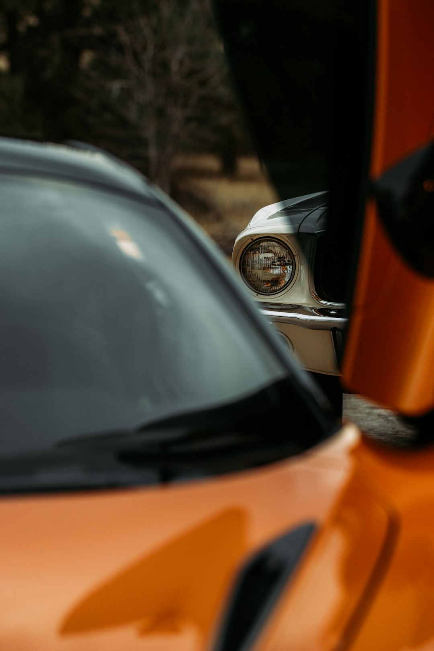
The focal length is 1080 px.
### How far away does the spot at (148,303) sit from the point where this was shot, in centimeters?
210.5 cm

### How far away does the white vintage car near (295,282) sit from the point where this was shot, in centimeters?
347.7 cm

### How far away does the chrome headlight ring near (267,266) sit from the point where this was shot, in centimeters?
353.7 cm

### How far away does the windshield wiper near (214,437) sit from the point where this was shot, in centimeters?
191.6 cm

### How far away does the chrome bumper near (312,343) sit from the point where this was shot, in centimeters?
336.5 cm

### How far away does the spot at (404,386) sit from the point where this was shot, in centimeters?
226.9 cm

